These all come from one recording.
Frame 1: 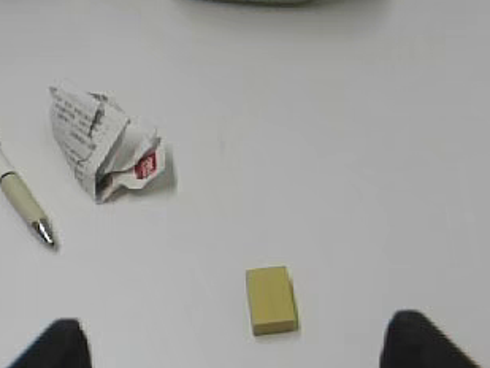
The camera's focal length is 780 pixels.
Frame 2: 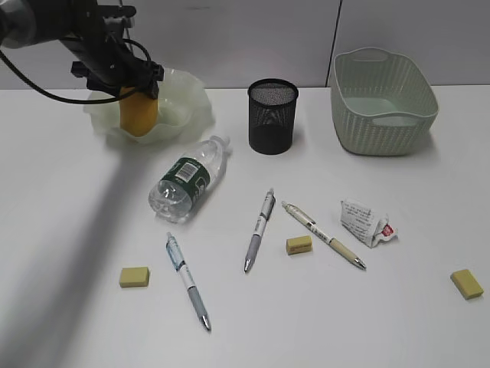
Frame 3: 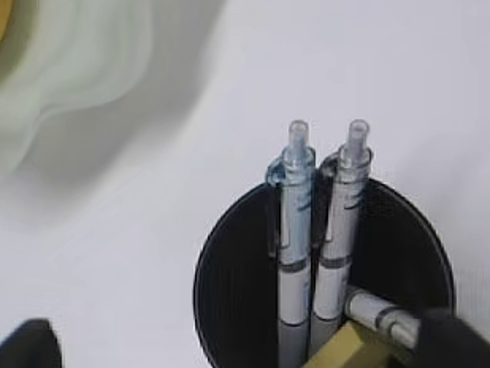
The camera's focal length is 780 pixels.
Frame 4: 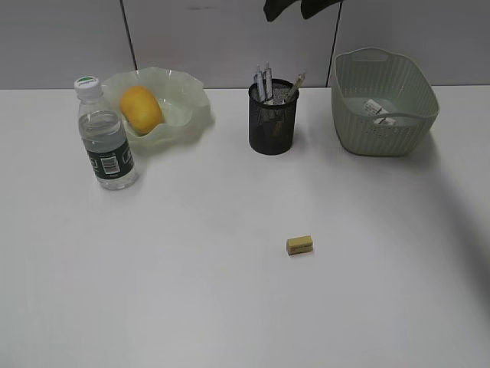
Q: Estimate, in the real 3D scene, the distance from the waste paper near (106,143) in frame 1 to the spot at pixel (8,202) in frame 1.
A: 6.5 cm
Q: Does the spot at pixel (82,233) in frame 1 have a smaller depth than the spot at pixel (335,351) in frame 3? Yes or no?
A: No
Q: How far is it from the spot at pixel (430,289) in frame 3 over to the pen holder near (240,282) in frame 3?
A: 6.7 cm
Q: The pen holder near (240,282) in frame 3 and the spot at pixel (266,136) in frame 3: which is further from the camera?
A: The spot at pixel (266,136) in frame 3
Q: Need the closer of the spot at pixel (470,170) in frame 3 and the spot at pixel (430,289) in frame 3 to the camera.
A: The spot at pixel (430,289) in frame 3
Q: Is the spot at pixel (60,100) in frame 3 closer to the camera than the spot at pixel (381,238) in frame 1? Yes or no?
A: Yes
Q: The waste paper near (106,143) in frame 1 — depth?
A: 42.1 cm
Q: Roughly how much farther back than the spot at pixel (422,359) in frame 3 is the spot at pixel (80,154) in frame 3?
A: 24.6 cm
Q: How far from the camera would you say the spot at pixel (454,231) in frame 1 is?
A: 41.1 cm
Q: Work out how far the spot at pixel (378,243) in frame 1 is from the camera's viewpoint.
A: 40.7 cm
